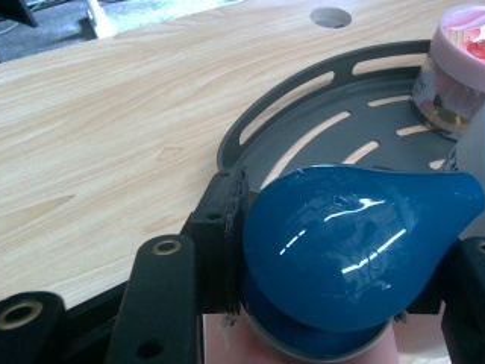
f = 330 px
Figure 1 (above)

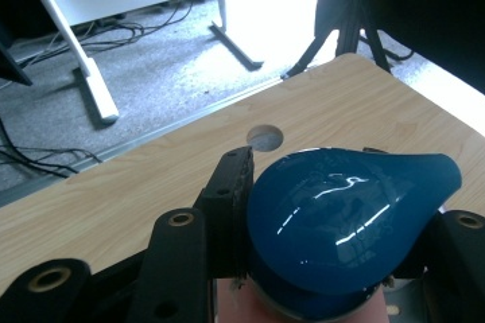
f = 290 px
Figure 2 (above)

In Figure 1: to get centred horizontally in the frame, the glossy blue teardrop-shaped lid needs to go left.
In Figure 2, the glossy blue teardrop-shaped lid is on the right.
